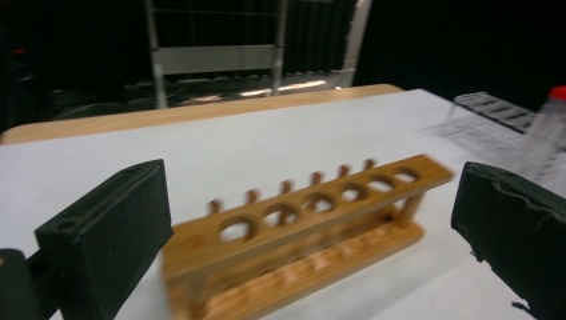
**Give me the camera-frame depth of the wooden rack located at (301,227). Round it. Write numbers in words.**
Eighteen centimetres.

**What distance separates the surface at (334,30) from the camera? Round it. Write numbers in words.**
Two hundred fifty-three centimetres.

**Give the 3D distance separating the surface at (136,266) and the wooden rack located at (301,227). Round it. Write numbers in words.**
Twelve centimetres.

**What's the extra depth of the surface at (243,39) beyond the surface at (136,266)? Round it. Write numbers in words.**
Two hundred ten centimetres.

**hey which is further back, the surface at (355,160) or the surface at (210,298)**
The surface at (355,160).

